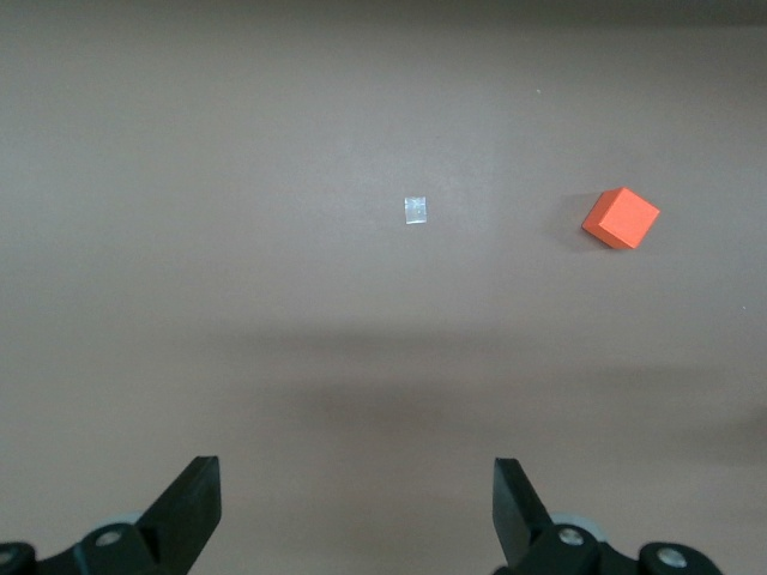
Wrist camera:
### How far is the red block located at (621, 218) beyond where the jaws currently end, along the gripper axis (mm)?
346 mm forward.

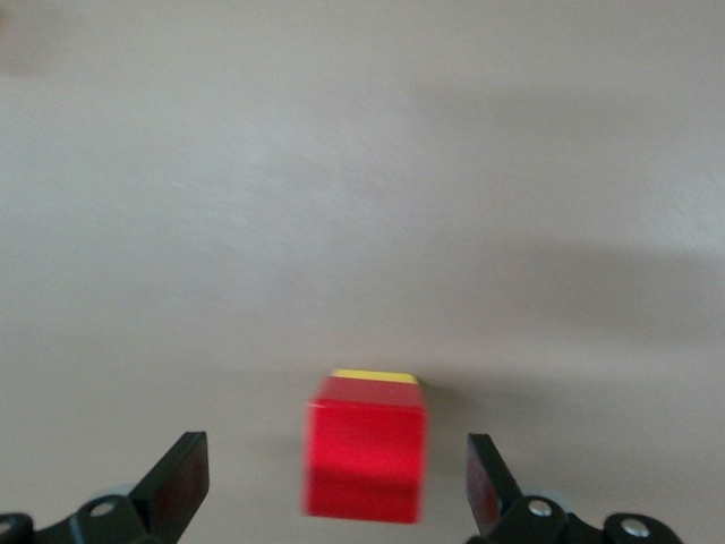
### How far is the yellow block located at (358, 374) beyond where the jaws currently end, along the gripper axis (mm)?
100 mm forward.

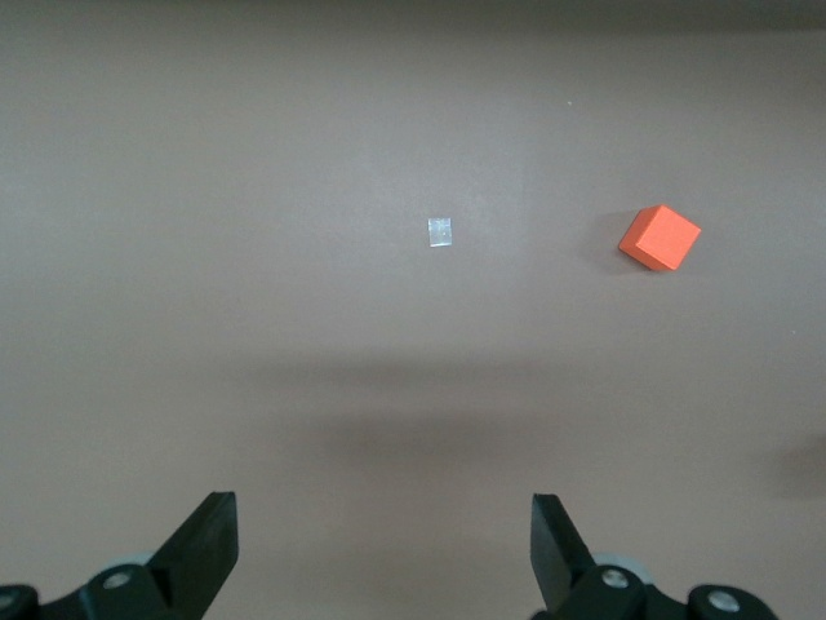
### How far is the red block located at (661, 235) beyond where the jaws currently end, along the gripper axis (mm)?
349 mm forward.

